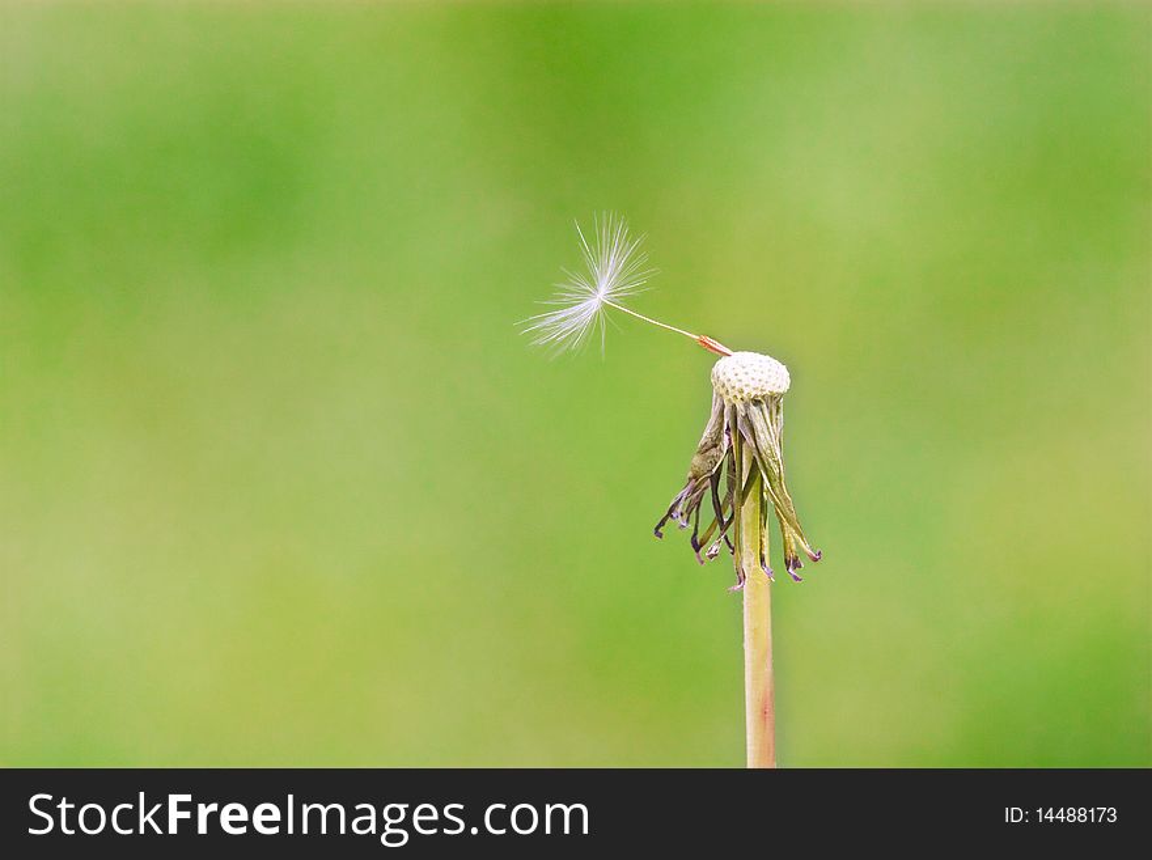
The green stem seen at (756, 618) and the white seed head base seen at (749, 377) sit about 0.024 m from each other.
